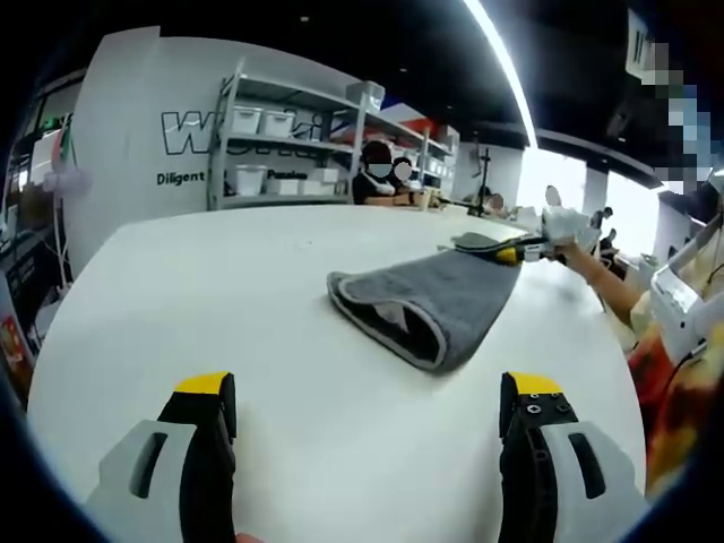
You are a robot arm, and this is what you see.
1. What's the z-distance of the spot at pixel [311, 274] from the camera?
32.9cm
2. how far behind the white table near [226, 294], depth-wise, is the shelf rack near [300, 141]?
174.9cm
3. What's the as-the-crow-flies distance from the white table near [226, 294] to the grey towel near [436, 300]?
23.9cm
